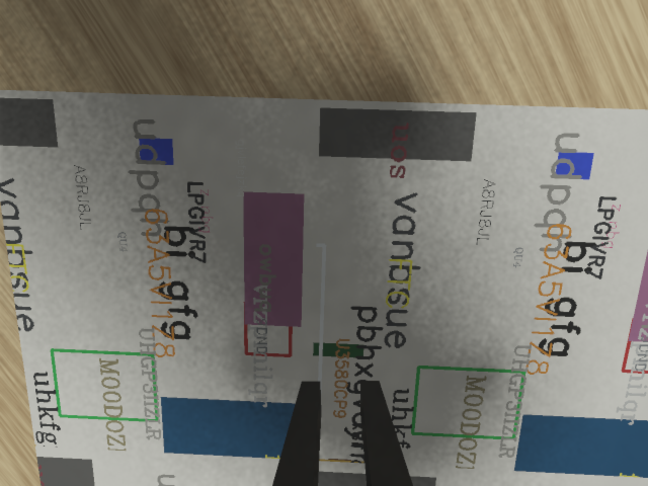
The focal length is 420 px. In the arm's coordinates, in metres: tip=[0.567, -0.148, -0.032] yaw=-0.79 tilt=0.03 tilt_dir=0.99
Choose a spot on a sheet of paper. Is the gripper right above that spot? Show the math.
Sheet of paper: pixel (329, 281)
Where the gripper would land: (340, 344)
Offset right in the picture: about -0.004 m
Offset up in the picture: about 0.030 m
Picture right, in the arm's axes = (cos(yaw), sin(yaw)) = (cos(-0.79), sin(-0.79)) = (0.704, -0.710)
Picture up, in the arm's axes = (-sin(yaw), cos(yaw)) = (0.710, 0.704)
Move = offset right * picture right + offset up * picture up = -0.004 * (0.704, -0.710) + 0.030 * (0.710, 0.704) = (0.018, 0.024) m
Target = tip + move = (0.567, -0.148) + (0.018, 0.024) = (0.585, -0.124) m
Length of the move = sqrt(0.018^2 + 0.024^2) = 0.030 m
Lined up (within 0.02 m)? 0.030 >= 0.02, so no
